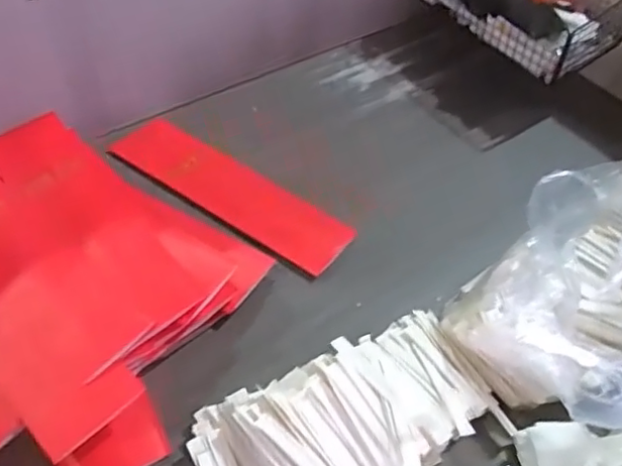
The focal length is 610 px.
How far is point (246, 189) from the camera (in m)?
0.649
